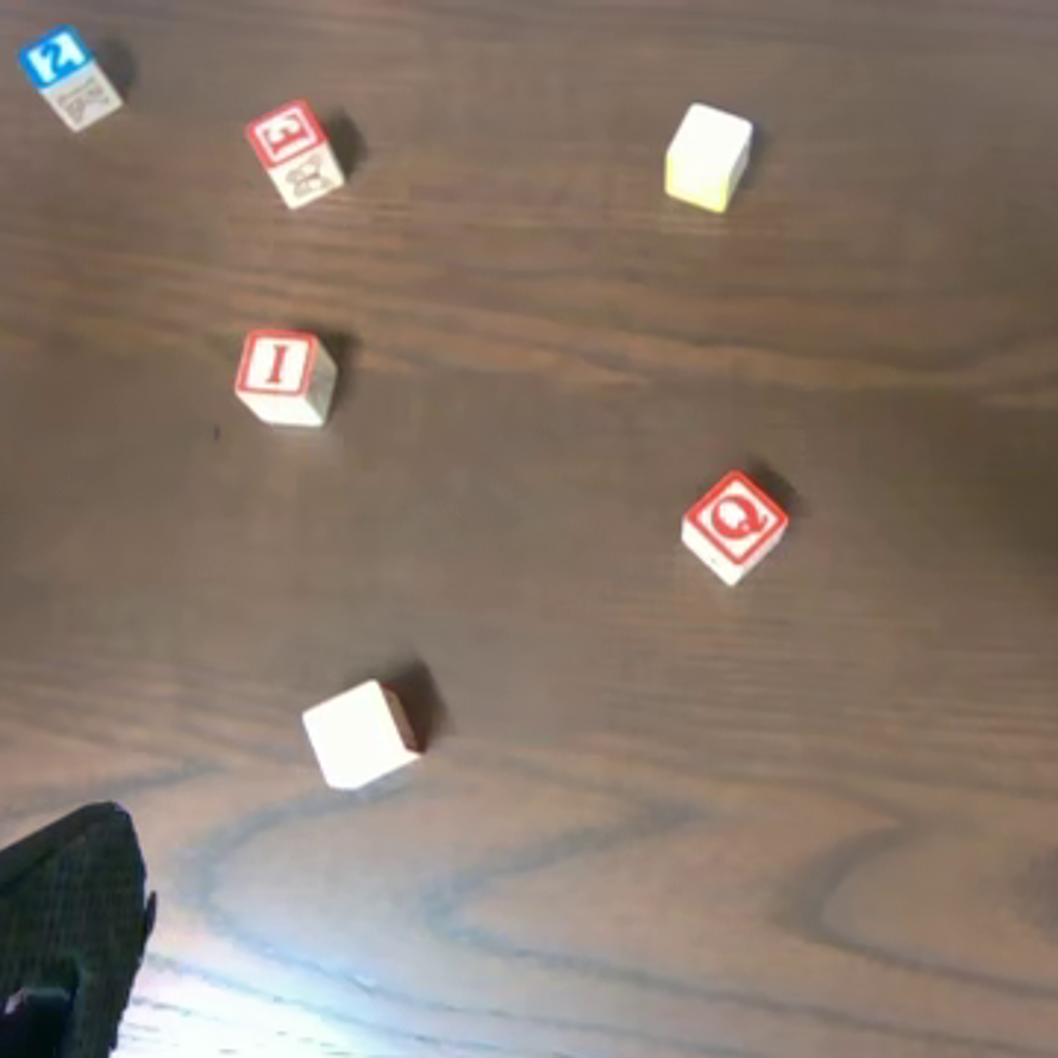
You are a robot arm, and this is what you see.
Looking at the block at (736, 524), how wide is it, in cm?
roughly 3.6cm
